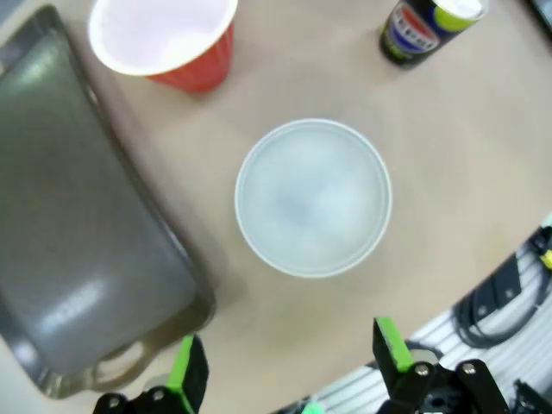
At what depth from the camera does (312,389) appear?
0.281 m

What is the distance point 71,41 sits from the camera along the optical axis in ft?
0.812

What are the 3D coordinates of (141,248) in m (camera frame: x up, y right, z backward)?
(-0.034, -0.122, -0.265)

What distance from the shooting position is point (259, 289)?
271 mm

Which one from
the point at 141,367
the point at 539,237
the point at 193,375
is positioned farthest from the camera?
the point at 539,237

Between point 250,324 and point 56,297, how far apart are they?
8.35 inches

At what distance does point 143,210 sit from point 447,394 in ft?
0.854

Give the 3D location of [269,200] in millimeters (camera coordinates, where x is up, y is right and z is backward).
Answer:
(10, -5, -264)

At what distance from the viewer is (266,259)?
8.65 inches

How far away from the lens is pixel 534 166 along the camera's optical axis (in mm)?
263

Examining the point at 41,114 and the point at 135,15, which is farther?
the point at 41,114

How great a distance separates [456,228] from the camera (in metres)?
0.268

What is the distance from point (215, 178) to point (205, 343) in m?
0.156

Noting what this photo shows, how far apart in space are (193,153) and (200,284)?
4.37 inches

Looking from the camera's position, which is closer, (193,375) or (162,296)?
(193,375)

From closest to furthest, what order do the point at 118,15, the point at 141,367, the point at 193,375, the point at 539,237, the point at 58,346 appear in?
the point at 193,375 < the point at 118,15 < the point at 141,367 < the point at 58,346 < the point at 539,237

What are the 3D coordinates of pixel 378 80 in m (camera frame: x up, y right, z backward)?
(0.119, 0.093, -0.257)

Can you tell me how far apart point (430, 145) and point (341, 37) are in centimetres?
13.0

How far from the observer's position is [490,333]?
42.5cm

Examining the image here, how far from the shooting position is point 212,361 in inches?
10.93

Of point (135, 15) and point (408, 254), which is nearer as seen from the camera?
point (135, 15)

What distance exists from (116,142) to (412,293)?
0.302 m

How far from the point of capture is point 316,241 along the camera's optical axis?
26.7cm
